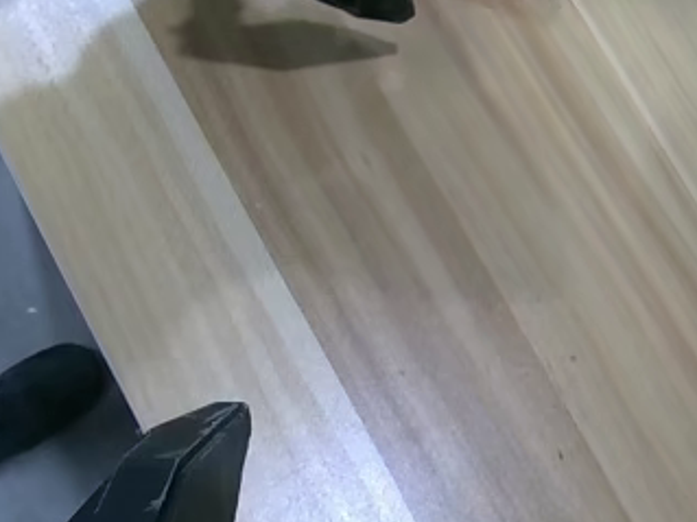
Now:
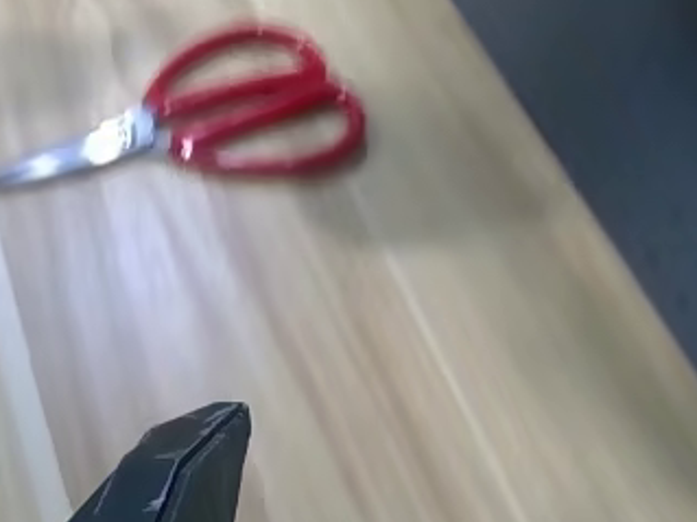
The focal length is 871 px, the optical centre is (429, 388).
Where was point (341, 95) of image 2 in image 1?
out of view
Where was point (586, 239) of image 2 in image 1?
out of view
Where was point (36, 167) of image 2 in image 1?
out of view
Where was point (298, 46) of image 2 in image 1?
out of view
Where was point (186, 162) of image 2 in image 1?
out of view
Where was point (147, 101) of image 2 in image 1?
out of view
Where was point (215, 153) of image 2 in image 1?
out of view
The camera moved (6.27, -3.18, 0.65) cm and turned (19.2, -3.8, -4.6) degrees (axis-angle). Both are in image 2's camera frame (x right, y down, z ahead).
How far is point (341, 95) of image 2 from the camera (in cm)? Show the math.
Match in image 1: out of view, so can't triangulate
Estimated depth ≈ 38.8 cm
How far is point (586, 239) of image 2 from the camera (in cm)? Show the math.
Match in image 1: out of view, so can't triangulate
Estimated depth ≈ 37.7 cm
